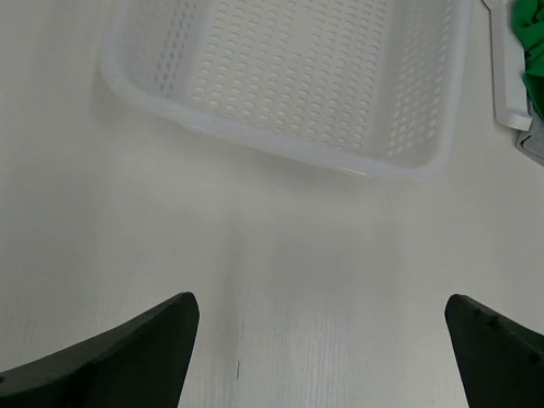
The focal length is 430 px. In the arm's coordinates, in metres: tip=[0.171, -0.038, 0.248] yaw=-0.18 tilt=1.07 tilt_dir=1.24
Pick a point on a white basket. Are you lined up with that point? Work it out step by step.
White basket: at (337, 71)
Going straight down, the gripper lands at: (256, 314)
Gap right in the picture ≈ 0.069 m
Gap up in the picture ≈ 0.245 m
Picture right, in the arm's axes = (cos(yaw), sin(yaw)) = (cos(-0.18), sin(-0.18)) = (0.984, -0.179)
Picture up, in the arm's axes = (-sin(yaw), cos(yaw)) = (0.179, 0.984)
Move = gap right * picture right + gap up * picture up = 0.069 * (0.984, -0.179) + 0.245 * (0.179, 0.984) = (0.112, 0.229) m
Goal = tip + move = (0.171, -0.038) + (0.112, 0.229) = (0.283, 0.191) m
Distance to move = sqrt(0.112^2 + 0.229^2) = 0.255 m
Lined up (within 0.02 m)? 0.255 >= 0.02, so no
